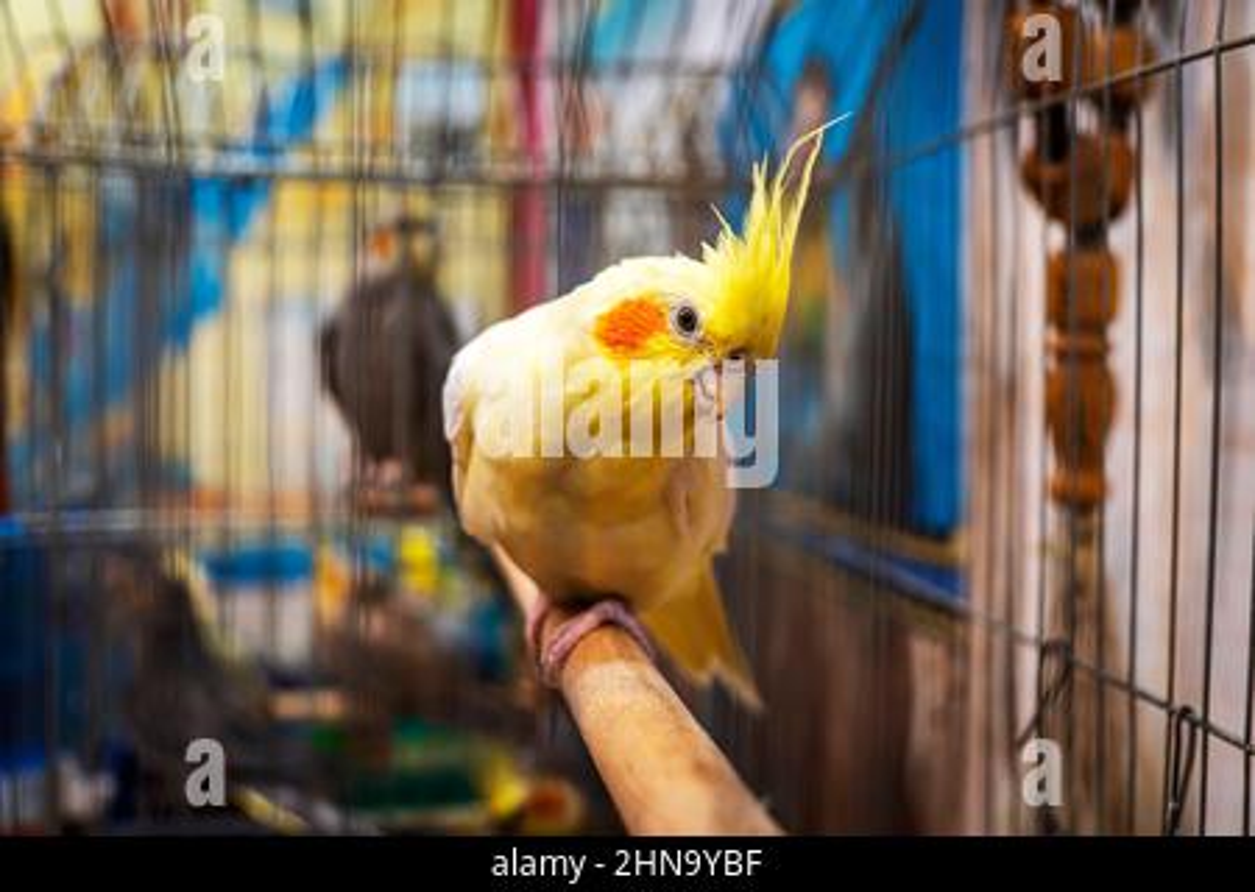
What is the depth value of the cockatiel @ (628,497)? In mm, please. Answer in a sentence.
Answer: In this image, the depth of the cockatiel @ (628,497) is roughly 484mm.
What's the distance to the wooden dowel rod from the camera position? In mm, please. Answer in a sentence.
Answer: As far as I can tell, the wooden dowel rod is 418mm from the camera.
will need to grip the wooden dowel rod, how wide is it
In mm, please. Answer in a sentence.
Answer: The physical width of the wooden dowel rod comes out to 23mm.
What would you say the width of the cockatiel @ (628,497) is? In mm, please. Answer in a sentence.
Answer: The breadth of the cockatiel @ (628,497) is about 73mm.
